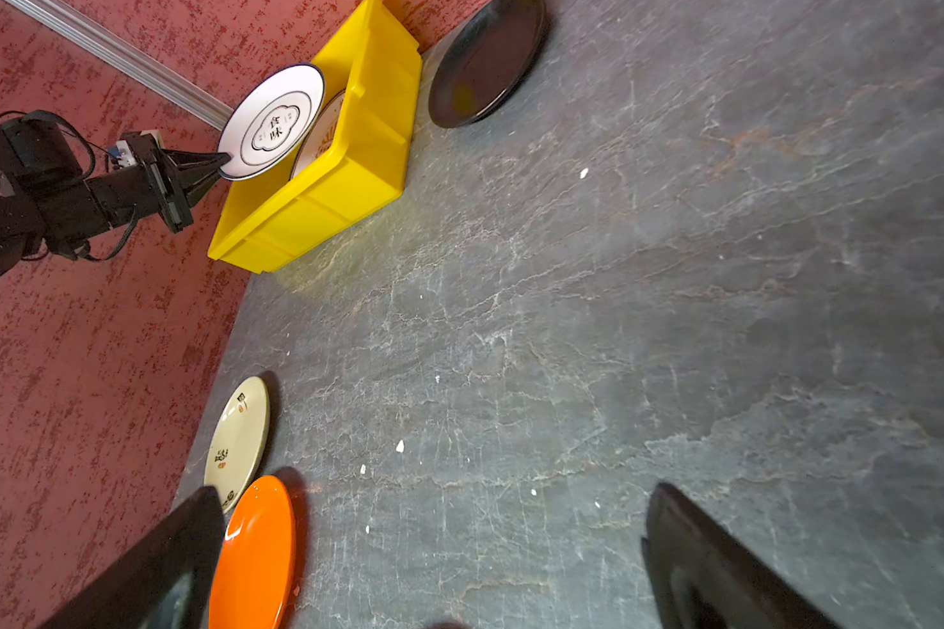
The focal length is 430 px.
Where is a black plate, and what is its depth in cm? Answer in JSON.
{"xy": [492, 53], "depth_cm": 44.7}
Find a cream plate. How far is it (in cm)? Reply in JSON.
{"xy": [236, 448], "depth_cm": 55.7}
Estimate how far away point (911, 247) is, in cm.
17.4
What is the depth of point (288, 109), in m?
0.58
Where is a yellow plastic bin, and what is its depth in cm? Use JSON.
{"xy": [278, 216], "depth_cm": 54.3}
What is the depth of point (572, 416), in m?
0.25
